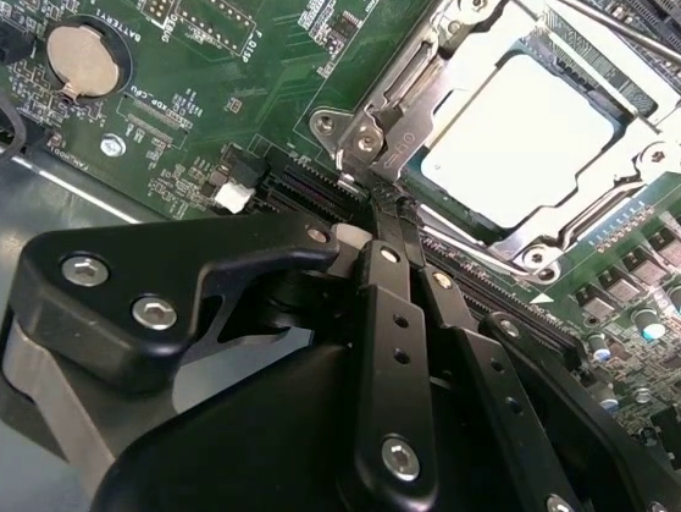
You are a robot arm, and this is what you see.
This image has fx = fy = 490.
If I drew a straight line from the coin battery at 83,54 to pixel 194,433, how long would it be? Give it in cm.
11.8 centimeters
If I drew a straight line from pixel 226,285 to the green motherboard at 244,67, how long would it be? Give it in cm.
7.5 centimeters
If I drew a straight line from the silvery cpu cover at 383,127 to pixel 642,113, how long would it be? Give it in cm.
7.3 centimeters
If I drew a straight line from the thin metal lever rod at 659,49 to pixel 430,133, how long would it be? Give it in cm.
6.2 centimeters
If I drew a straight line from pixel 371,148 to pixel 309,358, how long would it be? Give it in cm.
7.7 centimeters
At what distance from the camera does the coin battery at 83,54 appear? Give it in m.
0.133 meters
